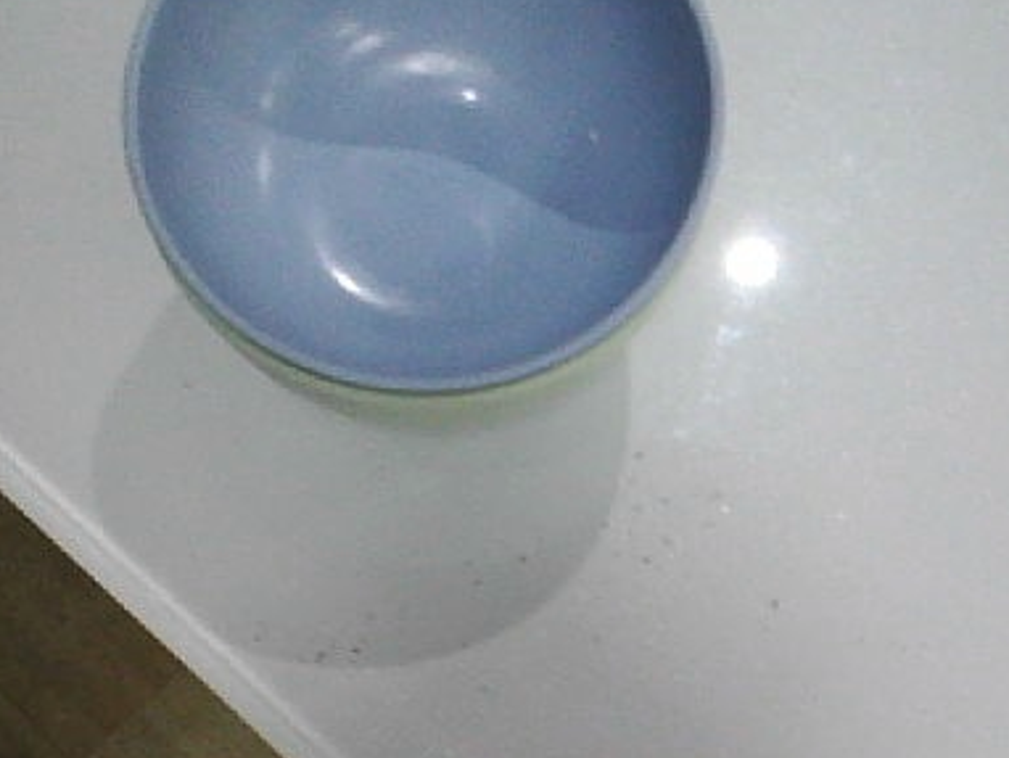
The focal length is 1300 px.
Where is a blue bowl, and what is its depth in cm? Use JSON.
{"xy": [423, 141], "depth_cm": 35.4}
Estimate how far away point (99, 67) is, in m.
0.387
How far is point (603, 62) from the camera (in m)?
0.332
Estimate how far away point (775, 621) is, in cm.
33.4
